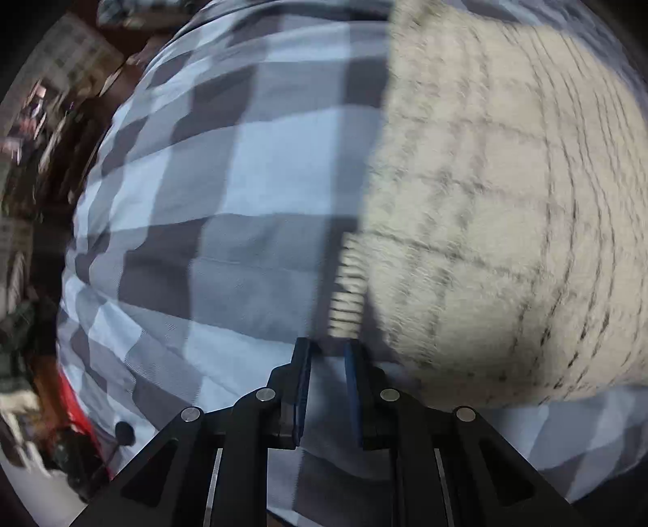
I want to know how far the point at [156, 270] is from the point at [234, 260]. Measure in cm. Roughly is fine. Approximately 7 centimeters.
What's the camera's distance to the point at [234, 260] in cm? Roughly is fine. Approximately 14 centimeters.
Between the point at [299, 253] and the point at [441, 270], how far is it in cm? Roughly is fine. Approximately 7 centimeters.
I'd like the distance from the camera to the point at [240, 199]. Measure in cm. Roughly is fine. Approximately 14 centimeters.
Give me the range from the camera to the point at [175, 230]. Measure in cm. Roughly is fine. Approximately 15 centimeters.
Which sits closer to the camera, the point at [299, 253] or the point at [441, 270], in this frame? The point at [441, 270].
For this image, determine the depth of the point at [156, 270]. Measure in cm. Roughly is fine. Approximately 15 centimeters.
